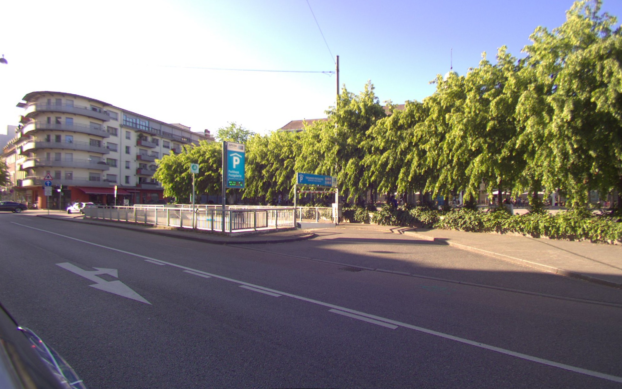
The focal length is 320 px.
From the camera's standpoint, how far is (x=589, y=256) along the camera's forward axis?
8460 millimetres

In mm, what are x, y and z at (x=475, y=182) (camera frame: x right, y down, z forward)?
(7220, -464, 13792)

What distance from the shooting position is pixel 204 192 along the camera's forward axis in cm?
3236

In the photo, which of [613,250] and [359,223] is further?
[359,223]

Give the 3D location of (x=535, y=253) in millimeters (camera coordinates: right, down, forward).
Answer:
(6352, 1615, 8929)

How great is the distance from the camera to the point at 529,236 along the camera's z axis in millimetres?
12547

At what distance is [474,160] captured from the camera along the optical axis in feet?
45.3

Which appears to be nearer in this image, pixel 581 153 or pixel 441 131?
pixel 581 153

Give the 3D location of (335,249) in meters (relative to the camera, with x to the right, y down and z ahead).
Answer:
(0.99, 1.81, 10.84)

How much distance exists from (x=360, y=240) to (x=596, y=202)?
7.89 m

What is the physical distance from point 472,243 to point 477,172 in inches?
150

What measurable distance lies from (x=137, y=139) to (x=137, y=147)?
1.57 metres

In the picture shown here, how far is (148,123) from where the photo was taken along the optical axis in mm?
67497

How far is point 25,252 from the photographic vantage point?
951 centimetres

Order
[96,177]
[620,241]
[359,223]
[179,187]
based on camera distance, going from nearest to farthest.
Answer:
[620,241] < [359,223] < [179,187] < [96,177]

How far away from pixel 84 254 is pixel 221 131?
151ft

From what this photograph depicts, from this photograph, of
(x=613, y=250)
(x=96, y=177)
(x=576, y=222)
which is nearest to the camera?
(x=613, y=250)

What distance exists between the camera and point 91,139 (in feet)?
180

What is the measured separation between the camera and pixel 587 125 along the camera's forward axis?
10477 mm

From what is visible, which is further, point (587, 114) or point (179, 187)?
point (179, 187)

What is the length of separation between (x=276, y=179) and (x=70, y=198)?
43443mm

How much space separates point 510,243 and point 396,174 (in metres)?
7.11

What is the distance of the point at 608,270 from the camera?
6913mm
